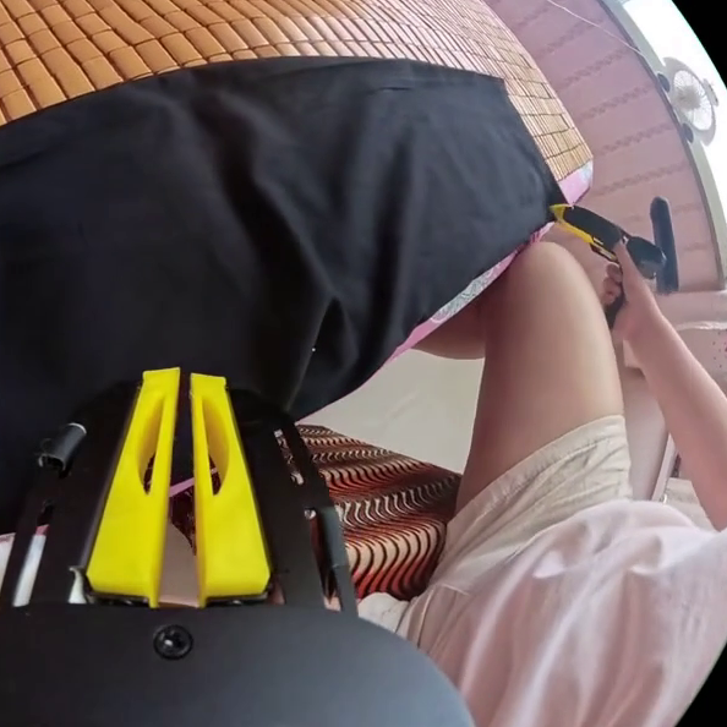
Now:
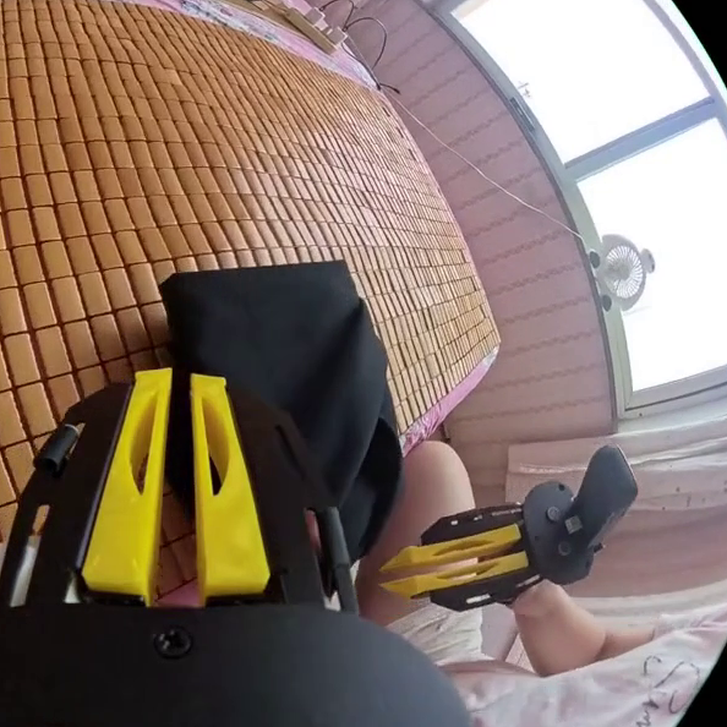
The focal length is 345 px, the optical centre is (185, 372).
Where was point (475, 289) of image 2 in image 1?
[551, 97]
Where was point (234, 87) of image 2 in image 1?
out of view
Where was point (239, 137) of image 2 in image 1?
out of view
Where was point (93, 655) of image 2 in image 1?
on the gripper
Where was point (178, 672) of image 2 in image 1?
on the gripper
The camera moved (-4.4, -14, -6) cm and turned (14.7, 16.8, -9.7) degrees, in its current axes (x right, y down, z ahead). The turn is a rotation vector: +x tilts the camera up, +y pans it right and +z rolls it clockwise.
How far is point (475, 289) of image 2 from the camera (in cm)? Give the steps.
Same point in image 1: (551, 97)
Lens distortion: too large to triangulate
Depth by eye ≈ 83.0 cm
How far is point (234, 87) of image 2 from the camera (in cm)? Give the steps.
Same point in image 1: out of view, so can't triangulate
Depth by eye ≈ 50.3 cm
